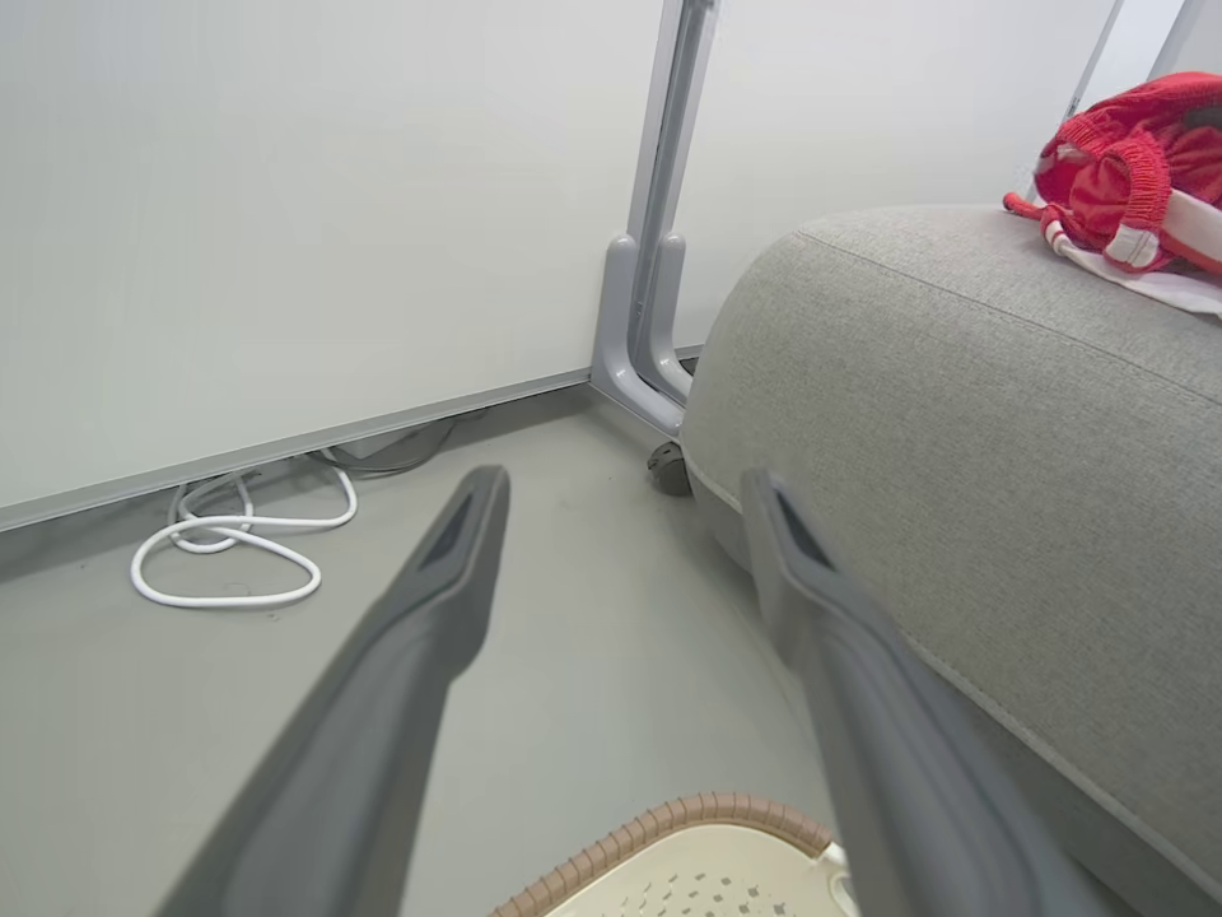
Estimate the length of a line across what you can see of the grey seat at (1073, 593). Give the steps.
Physical span ≈ 36.0 cm
Edge pixels: (1073, 266), (1073, 855)
Apparent span = 855 − 266 = 589 px
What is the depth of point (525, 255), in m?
0.624
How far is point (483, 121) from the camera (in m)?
0.525
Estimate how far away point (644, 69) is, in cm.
60.2
